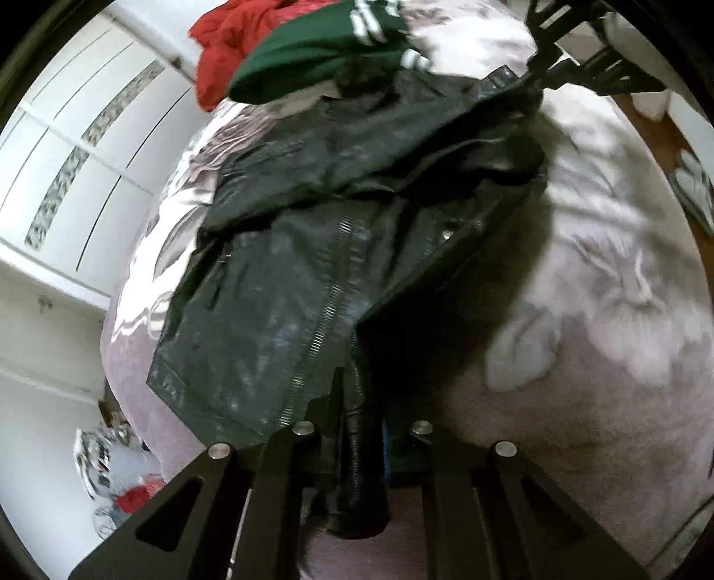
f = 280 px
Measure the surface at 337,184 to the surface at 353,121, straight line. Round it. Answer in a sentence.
Going straight from the surface at 337,184 to the surface at 353,121 covers 13 centimetres.
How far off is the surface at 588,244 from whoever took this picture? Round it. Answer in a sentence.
From the lens, the surface at 588,244 is about 15 centimetres away.
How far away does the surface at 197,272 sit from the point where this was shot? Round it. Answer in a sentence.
Measured from the camera, the surface at 197,272 is 33 centimetres away.
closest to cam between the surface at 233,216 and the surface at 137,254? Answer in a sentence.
Of the two, the surface at 233,216 and the surface at 137,254, the one nearest the camera is the surface at 233,216.
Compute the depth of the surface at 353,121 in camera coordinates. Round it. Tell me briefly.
The scene depth at the surface at 353,121 is 29 centimetres.
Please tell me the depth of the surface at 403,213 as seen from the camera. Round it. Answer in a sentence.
The distance between the lens and the surface at 403,213 is 22 centimetres.
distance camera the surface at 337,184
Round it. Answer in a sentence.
The surface at 337,184 appears at a camera distance of 24 centimetres.
